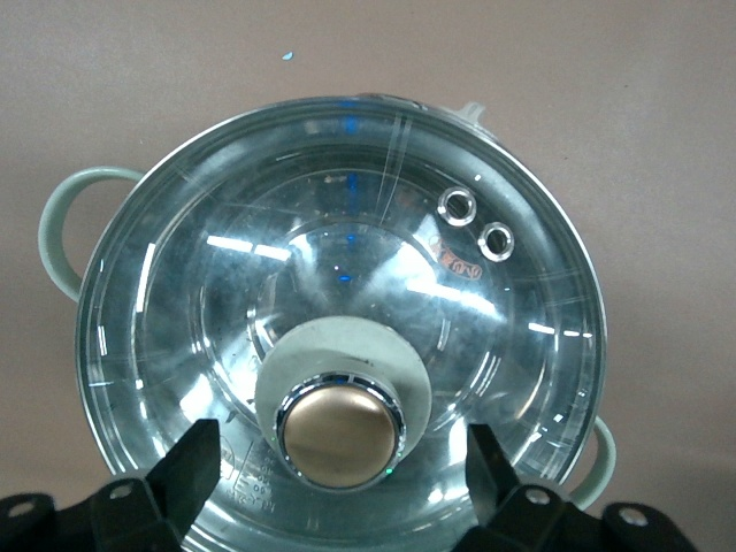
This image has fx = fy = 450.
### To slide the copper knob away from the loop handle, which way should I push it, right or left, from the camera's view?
right

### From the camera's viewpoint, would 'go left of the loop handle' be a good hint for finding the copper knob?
no

